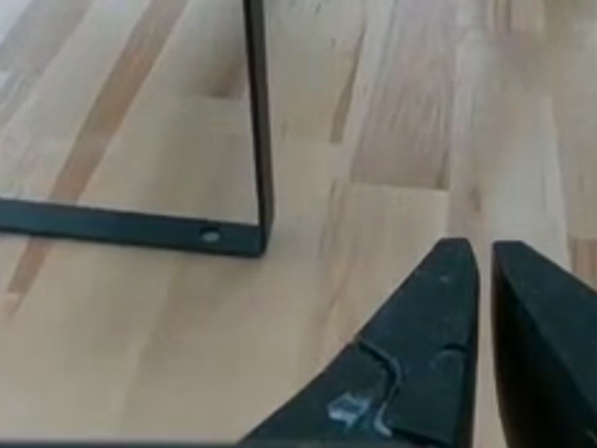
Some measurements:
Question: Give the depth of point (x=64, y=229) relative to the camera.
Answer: 30.2 cm

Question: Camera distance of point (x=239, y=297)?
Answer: 27.9 cm

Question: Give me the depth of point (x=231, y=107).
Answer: 35.2 cm

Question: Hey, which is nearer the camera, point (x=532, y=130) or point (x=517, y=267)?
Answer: point (x=517, y=267)

